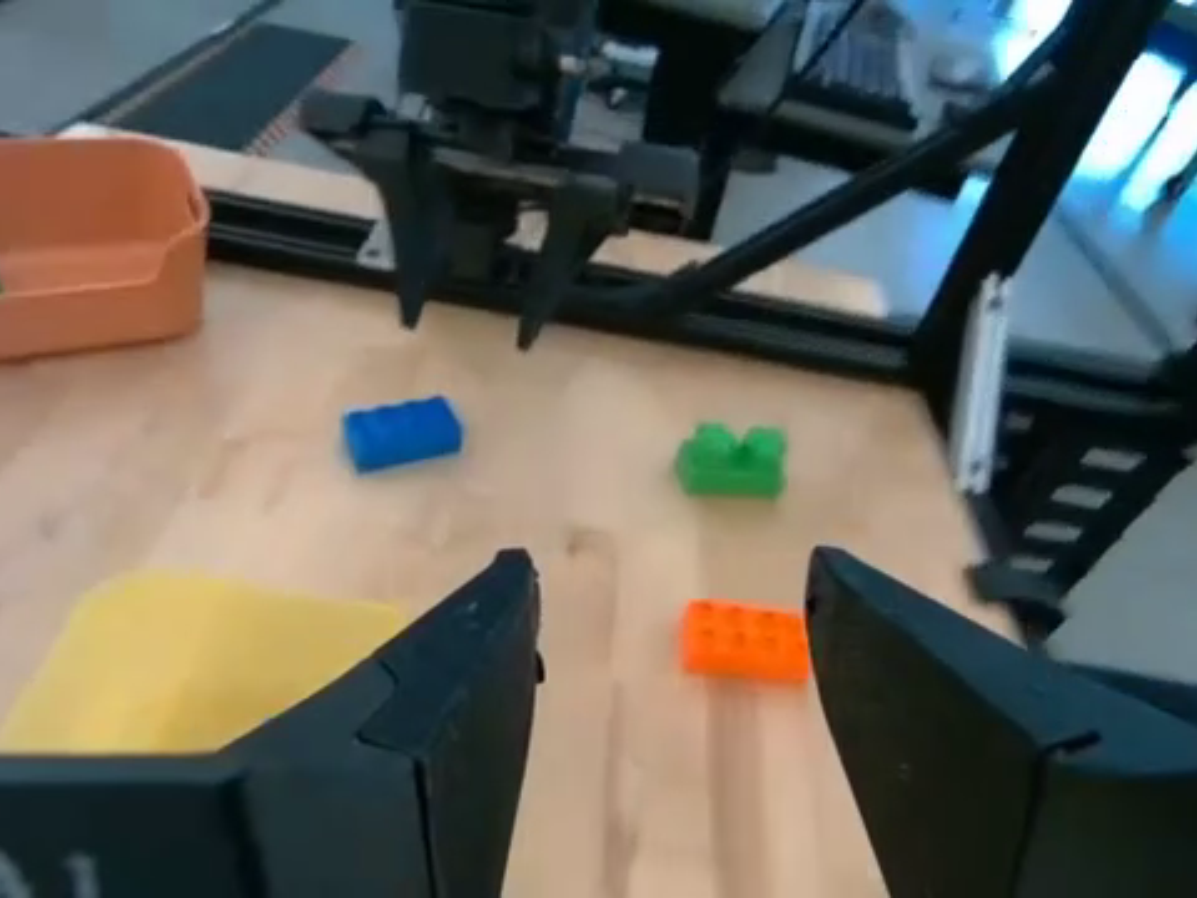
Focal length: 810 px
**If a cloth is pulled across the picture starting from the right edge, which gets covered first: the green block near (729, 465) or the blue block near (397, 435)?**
The green block.

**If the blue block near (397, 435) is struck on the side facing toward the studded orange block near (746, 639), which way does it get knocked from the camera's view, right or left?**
Left.

